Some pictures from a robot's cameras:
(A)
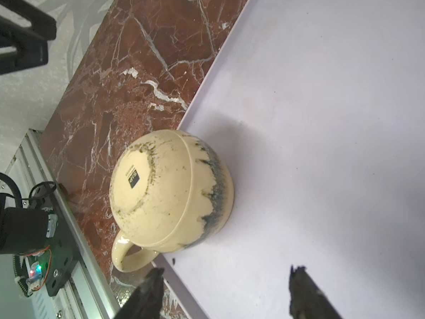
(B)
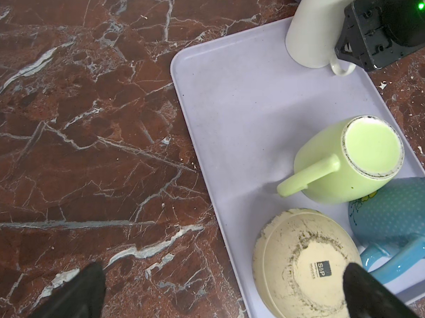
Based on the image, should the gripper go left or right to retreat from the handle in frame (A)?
right
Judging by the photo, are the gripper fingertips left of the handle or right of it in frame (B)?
left
